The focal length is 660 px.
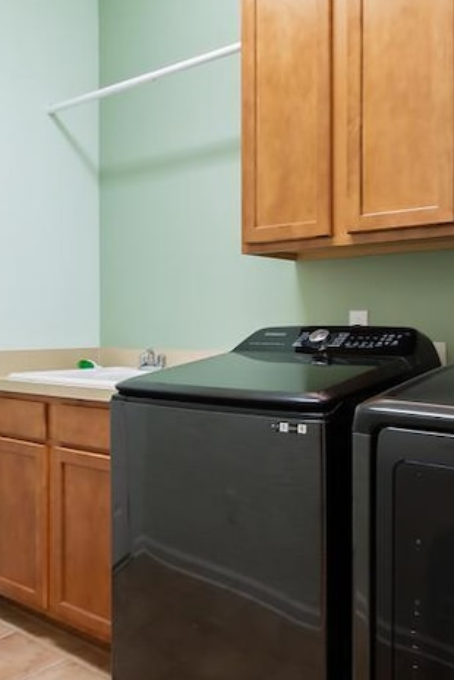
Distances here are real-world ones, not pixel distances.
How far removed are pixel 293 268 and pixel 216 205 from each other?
1.54ft

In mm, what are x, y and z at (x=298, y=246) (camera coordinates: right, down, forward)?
(224, -292, 2045)

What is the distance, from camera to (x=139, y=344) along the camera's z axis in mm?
2975

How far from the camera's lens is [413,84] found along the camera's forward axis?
1.74 meters

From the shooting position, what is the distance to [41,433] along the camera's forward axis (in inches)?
94.4

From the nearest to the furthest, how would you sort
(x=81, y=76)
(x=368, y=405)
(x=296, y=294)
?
1. (x=368, y=405)
2. (x=296, y=294)
3. (x=81, y=76)

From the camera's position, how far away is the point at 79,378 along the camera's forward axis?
2.66 meters

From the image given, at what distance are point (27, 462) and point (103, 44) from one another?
1.96 meters

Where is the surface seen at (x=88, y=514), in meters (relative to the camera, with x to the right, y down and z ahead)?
(-0.46, 0.58, 2.23)

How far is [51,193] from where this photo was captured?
2970mm

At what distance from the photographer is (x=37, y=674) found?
2.19 m

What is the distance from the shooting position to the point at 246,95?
2.10 metres

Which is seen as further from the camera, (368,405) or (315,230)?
(315,230)

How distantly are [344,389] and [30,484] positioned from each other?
58.1 inches

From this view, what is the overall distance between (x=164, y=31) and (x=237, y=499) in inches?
85.6

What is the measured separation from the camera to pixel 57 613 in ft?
7.68

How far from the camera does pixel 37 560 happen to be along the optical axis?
2.41 m

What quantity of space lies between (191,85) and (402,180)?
1.30 metres

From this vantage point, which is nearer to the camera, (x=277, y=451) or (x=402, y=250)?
(x=277, y=451)

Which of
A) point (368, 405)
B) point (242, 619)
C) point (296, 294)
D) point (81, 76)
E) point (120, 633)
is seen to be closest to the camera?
point (368, 405)

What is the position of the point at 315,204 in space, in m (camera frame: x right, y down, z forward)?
(0.27, -0.40, 1.95)

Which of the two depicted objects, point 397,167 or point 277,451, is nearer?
point 277,451

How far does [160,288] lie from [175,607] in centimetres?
155
